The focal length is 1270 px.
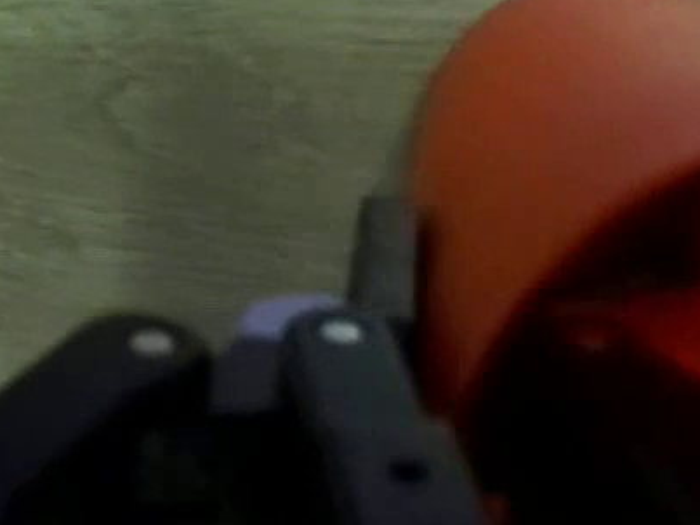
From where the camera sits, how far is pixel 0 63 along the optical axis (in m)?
0.25

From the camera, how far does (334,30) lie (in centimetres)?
24.9

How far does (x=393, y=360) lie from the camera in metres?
0.12

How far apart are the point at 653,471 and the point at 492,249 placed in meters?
0.04

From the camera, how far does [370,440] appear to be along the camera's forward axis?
0.347 feet

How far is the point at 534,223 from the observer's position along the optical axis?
0.14 metres

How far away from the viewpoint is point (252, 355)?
5.03 inches

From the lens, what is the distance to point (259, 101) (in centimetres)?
25.5

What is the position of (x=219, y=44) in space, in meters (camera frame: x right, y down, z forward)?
(-0.026, -0.043, 0.250)

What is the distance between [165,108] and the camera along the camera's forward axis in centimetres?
25.5

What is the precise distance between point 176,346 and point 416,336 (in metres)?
0.03

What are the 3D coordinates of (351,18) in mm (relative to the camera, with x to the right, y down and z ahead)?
(0, -48, 248)

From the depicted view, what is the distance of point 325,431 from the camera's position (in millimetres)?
107

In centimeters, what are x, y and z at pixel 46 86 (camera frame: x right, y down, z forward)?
(-6.2, -3.6, 25.4)
